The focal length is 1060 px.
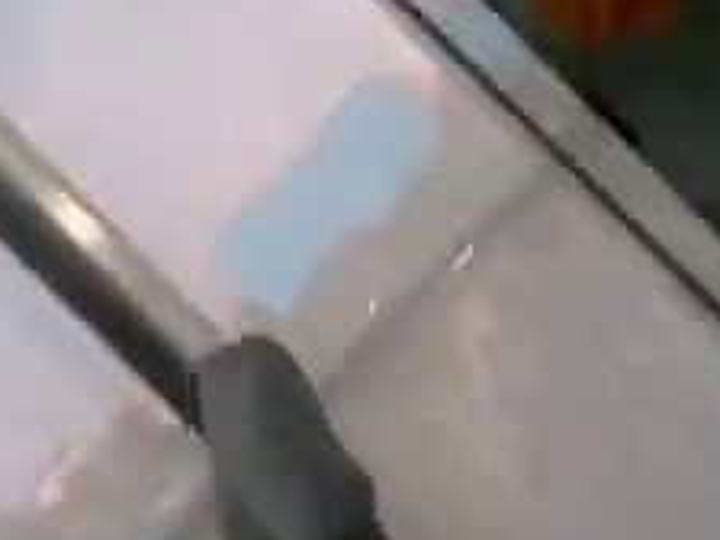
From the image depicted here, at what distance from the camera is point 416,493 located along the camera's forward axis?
1.801 meters

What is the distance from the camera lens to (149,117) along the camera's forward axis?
175.1 centimetres

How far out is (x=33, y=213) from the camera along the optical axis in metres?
1.789

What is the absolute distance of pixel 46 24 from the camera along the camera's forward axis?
173.5cm

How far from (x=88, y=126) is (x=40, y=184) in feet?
0.435

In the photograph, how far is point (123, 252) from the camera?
1.789 meters

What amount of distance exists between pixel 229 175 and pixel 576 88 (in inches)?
33.33

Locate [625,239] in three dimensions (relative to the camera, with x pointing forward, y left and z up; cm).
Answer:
(170.2, -40.4, 4.6)

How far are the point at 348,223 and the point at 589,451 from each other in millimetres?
540

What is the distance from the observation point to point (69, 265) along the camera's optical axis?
1.796 metres

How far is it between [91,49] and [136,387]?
58.1 cm

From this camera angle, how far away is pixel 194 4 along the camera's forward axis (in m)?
1.713

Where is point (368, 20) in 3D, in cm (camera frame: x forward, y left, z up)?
(168.7, -0.7, 38.8)

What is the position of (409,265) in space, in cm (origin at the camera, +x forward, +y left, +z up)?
(174.7, -7.5, 0.6)

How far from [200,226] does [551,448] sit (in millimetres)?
684

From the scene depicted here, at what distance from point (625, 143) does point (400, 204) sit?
0.731 metres

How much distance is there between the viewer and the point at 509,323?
1745 millimetres

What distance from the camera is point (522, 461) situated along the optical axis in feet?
5.833
